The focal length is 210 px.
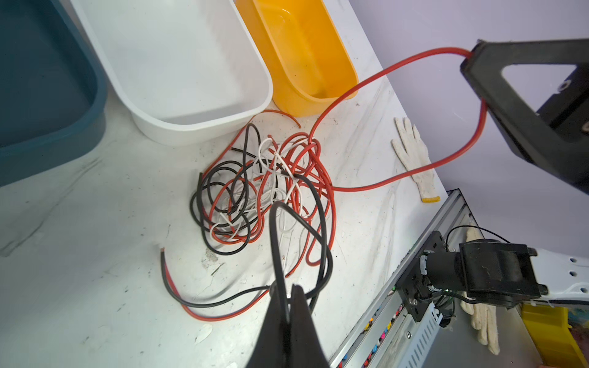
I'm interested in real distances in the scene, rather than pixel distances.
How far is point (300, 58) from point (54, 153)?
378 millimetres

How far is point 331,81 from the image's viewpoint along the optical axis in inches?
15.98

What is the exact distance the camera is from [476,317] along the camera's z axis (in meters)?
0.43

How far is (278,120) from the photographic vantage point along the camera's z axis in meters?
0.34

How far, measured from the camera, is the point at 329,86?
410 mm

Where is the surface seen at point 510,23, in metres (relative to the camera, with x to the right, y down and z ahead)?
(0.467, -0.311, 0.435)

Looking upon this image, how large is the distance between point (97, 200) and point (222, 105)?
0.566 ft

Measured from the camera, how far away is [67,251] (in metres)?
0.18

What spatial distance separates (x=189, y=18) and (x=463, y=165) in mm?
712

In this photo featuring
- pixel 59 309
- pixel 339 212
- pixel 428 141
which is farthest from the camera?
pixel 428 141

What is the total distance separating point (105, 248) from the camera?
19.1 cm

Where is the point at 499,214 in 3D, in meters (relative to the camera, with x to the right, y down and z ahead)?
(0.566, 0.083, 0.557)

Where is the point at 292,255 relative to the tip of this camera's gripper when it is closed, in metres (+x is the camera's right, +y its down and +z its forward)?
(0.005, 0.044, 0.188)

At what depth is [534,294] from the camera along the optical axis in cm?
27.3

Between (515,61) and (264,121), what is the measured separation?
26.7 centimetres

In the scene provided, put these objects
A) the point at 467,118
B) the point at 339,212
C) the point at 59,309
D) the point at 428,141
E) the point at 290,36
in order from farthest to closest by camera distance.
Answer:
1. the point at 428,141
2. the point at 467,118
3. the point at 290,36
4. the point at 339,212
5. the point at 59,309

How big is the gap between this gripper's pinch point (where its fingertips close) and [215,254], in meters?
0.17

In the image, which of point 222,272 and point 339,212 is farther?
point 339,212

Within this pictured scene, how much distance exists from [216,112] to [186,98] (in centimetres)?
3.8

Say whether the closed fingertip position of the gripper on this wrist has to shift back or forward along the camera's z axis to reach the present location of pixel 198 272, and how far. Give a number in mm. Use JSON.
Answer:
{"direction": "forward", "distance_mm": 128}

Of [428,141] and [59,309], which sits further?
[428,141]

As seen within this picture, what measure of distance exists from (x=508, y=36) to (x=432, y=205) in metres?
0.37

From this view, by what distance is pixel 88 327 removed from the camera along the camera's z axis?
17.2 cm

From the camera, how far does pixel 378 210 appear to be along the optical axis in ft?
1.30

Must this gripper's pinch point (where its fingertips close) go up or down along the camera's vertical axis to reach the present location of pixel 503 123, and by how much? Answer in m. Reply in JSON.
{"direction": "up", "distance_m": 0.082}

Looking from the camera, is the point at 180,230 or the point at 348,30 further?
the point at 348,30

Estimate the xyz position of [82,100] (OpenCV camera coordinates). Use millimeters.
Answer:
(-208, -76, 208)
